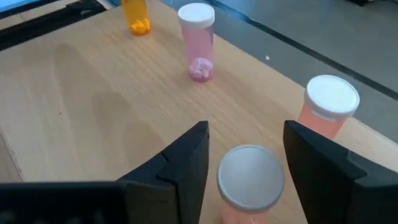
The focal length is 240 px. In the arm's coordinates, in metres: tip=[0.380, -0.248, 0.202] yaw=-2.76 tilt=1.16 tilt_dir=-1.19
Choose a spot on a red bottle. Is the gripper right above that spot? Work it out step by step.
Red bottle: at (250, 183)
Where the gripper would land: (244, 187)
Offset right in the picture ≈ -0.002 m
Offset up in the picture ≈ -0.025 m
Picture right, in the arm's axes = (cos(yaw), sin(yaw)) = (cos(-2.76), sin(-2.76)) = (-0.928, -0.372)
Picture up, in the arm's axes = (-sin(yaw), cos(yaw)) = (0.372, -0.928)
Move = offset right · picture right + offset up · picture up = -0.002 · (-0.928, -0.372) + (-0.025) · (0.372, -0.928) = (-0.007, 0.024) m
Target = tip + move = (0.380, -0.248) + (-0.007, 0.024) = (0.373, -0.224) m
Distance to move = √((-0.007)² + 0.024²) = 0.025 m
Lined up (within 0.02 m)? 0.025 ≥ 0.02, so no
